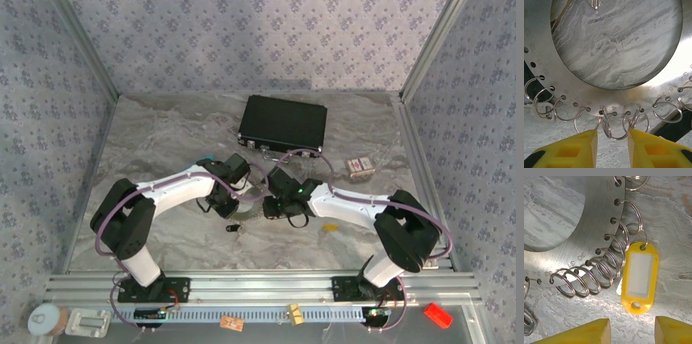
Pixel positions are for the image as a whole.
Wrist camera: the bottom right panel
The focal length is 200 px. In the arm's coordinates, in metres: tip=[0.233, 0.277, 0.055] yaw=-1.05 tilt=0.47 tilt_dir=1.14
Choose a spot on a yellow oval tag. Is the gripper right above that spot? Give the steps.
Yellow oval tag: pixel (639, 277)
Going straight down, the gripper lands at: (648, 303)
Error right in the picture ≈ -0.005 m
Error up in the picture ≈ 0.017 m
Picture right, in the arm's axes = (cos(yaw), sin(yaw)) = (cos(-1.05), sin(-1.05)) = (0.498, -0.867)
Picture up, in the arm's axes = (-sin(yaw), cos(yaw)) = (0.867, 0.498)
Move = error right × picture right + error up × picture up = -0.005 × (0.498, -0.867) + 0.017 × (0.867, 0.498) = (0.012, 0.013) m
New position = tip + move = (0.233, 0.277) + (0.012, 0.013) = (0.245, 0.290) m
Length of the move = √(0.012² + 0.013²) = 0.018 m
Lined up (within 0.02 m)? 0.018 < 0.02, so yes
